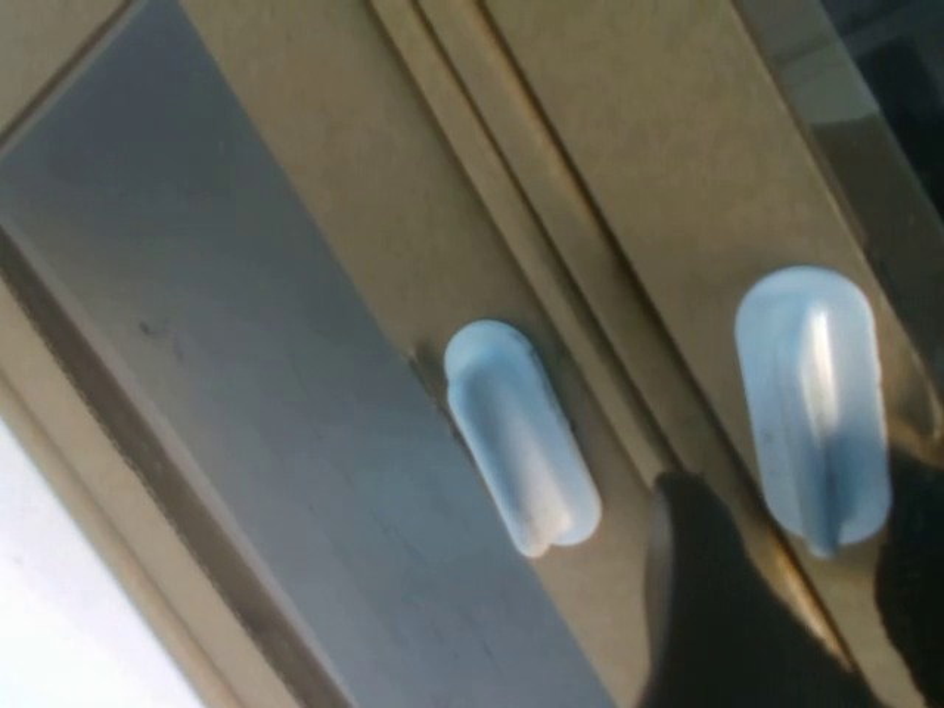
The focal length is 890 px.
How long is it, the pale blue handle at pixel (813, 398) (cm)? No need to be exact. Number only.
4

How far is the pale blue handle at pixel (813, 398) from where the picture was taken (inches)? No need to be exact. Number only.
4

